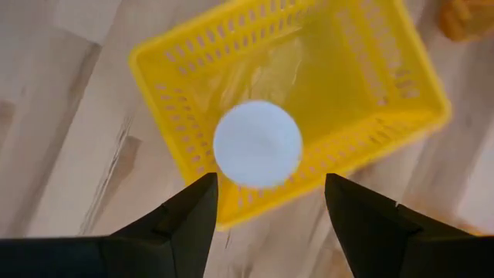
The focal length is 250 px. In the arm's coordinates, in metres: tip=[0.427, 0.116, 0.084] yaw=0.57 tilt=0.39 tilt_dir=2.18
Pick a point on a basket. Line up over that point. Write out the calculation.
Basket: pixel (326, 57)
Where the gripper would land: (273, 177)
Offset right in the picture ≈ 0.045 m
Offset up in the picture ≈ 0.085 m
Picture right, in the arm's axes = (cos(yaw), sin(yaw)) = (cos(0.57), sin(0.57)) = (0.842, 0.540)
Picture up, in the arm's axes = (-sin(yaw), cos(yaw)) = (-0.540, 0.842)
Move = offset right · picture right + offset up · picture up = 0.045 · (0.842, 0.540) + 0.085 · (-0.540, 0.842) = (-0.008, 0.096) m
New position = tip + move = (0.427, 0.116) + (-0.008, 0.096) = (0.419, 0.212) m
Distance to move = √((-0.008)² + 0.096²) = 0.096 m
Lined up already (within 0.02 m)? 0.096 ≥ 0.02, so no
